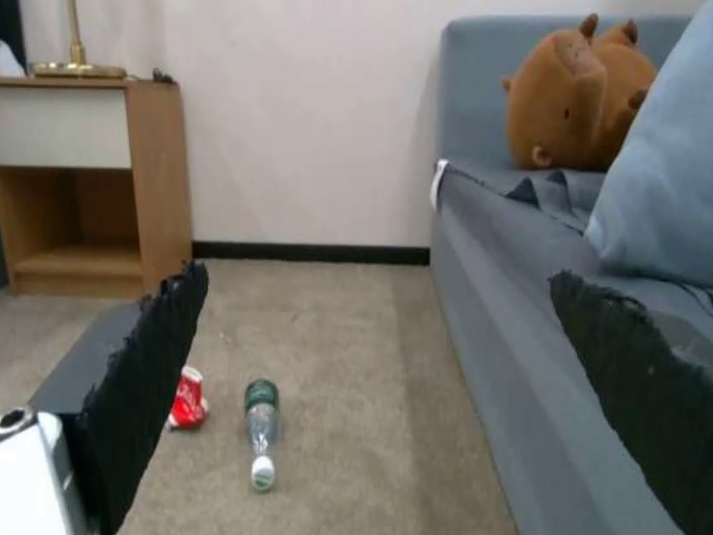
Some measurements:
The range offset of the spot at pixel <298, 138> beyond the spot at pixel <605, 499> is 107.4 cm.
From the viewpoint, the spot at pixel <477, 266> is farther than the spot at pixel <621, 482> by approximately 40.1 cm.
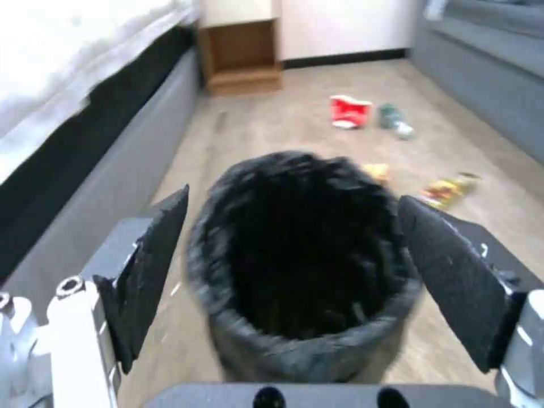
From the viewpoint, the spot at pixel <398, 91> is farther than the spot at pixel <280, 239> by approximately 94.0 cm.
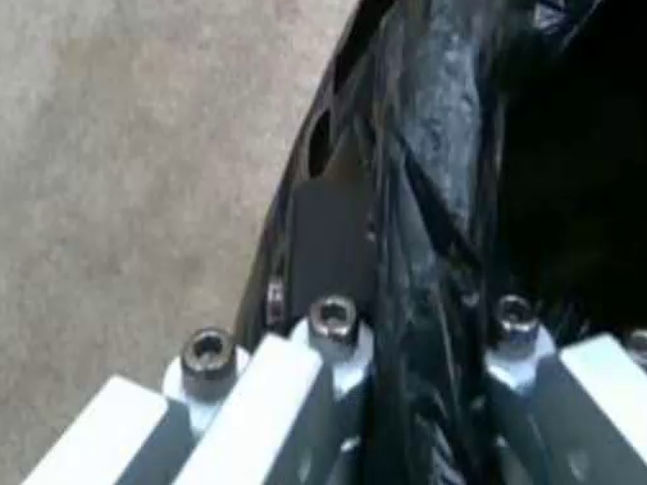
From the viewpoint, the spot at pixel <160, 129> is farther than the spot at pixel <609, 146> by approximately 32.6 cm.
